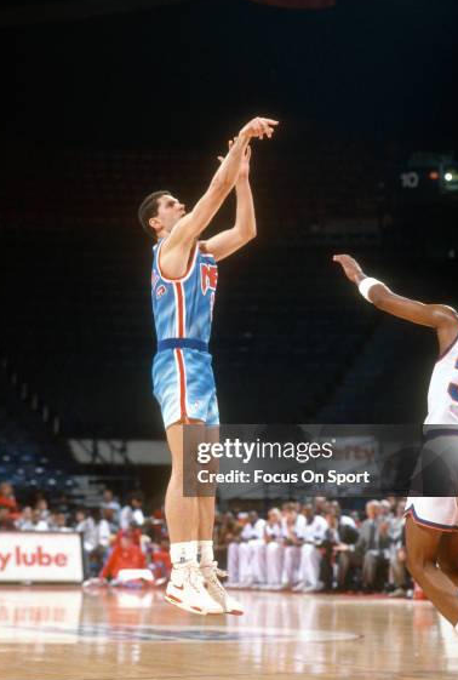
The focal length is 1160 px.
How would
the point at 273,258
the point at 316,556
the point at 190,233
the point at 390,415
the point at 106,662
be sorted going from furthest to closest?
the point at 273,258
the point at 390,415
the point at 316,556
the point at 106,662
the point at 190,233

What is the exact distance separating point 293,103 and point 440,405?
907 inches

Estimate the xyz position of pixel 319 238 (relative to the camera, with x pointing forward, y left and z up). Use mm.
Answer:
(28214, -2200, 2480)

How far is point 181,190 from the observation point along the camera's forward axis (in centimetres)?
2805

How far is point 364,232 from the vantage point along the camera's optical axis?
28.1m

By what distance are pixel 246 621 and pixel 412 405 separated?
12316mm

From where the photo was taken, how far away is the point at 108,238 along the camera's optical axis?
2808 centimetres

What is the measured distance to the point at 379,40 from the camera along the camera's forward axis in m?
27.1

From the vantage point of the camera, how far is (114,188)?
2859 cm

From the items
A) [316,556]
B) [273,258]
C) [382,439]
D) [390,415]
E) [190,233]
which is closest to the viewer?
[190,233]

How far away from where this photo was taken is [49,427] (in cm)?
2494

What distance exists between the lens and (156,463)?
25425mm

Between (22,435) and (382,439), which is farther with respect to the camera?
(22,435)

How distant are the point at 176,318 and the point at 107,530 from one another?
1573cm

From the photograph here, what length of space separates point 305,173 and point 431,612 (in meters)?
16.6

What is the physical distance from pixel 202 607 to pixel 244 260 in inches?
901

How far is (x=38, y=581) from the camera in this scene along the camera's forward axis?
19455mm

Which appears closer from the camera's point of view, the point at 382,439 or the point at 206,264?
the point at 206,264

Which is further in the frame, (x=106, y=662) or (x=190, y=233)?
(x=106, y=662)

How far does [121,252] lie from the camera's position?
27.7 meters

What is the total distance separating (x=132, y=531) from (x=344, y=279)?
384 inches

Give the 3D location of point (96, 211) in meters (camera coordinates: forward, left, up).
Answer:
(28.47, 3.26, 3.15)

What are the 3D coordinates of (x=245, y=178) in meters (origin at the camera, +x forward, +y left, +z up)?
(5.74, -0.08, 0.80)
